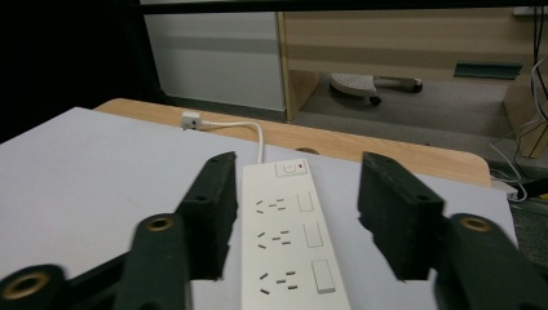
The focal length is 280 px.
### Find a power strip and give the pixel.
(288, 238)

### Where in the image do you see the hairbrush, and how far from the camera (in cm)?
The camera can't see the hairbrush from here.

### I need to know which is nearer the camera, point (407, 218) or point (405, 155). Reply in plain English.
Point (407, 218).

